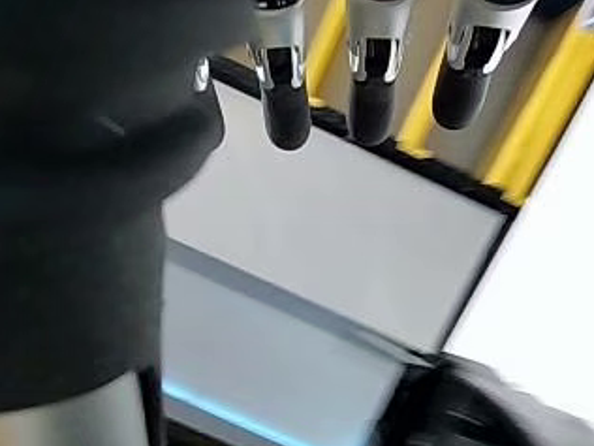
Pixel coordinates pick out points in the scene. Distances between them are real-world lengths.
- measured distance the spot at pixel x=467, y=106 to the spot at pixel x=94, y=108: 13.9 centimetres
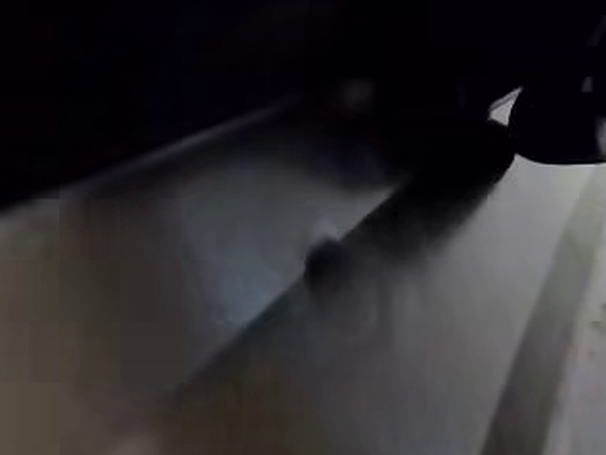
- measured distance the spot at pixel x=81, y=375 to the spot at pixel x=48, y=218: 3.2 centimetres
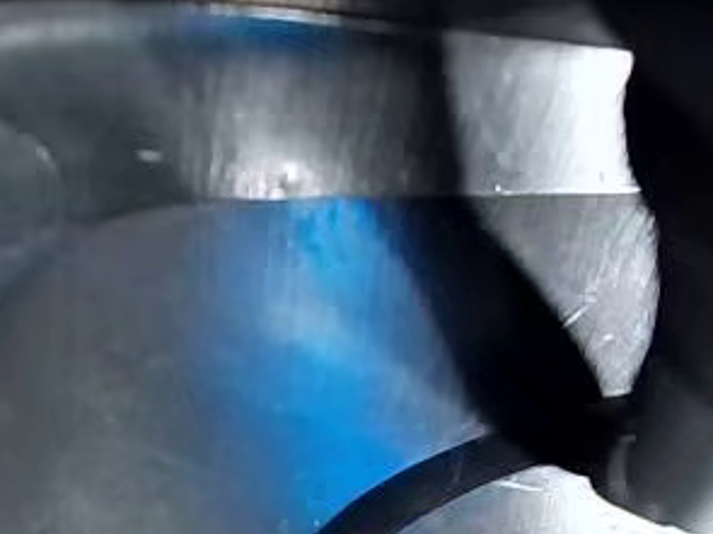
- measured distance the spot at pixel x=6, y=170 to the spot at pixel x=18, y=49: 2.1 centimetres
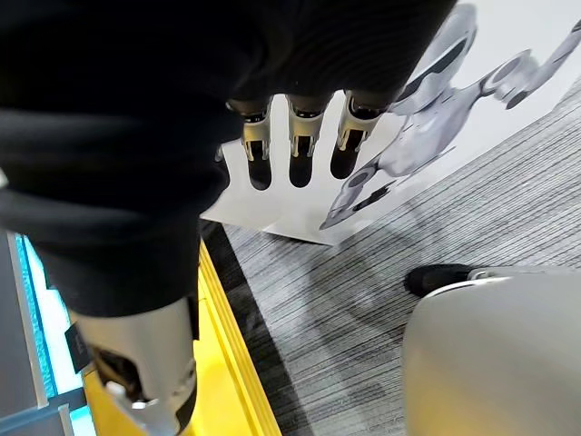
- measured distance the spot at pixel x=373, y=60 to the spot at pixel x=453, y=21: 15.1 centimetres
